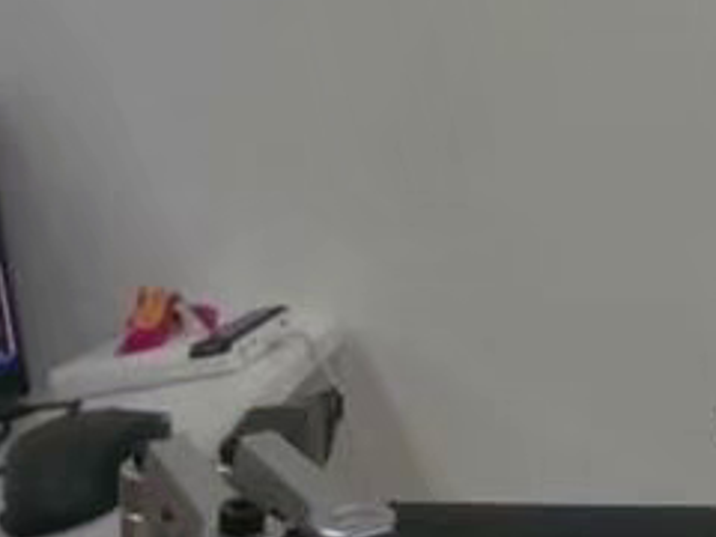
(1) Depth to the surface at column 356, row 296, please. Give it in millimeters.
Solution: 733 millimetres
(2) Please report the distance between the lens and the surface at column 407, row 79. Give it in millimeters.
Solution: 681 millimetres
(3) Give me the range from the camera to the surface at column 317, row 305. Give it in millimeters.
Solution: 744 millimetres
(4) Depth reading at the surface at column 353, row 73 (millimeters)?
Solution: 693 millimetres
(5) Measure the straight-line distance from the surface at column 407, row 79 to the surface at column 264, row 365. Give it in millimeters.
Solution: 216 millimetres
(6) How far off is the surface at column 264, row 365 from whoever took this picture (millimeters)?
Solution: 654 millimetres
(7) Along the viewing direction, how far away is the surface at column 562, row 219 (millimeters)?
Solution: 668 millimetres
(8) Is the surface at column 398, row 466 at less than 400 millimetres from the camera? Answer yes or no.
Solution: No
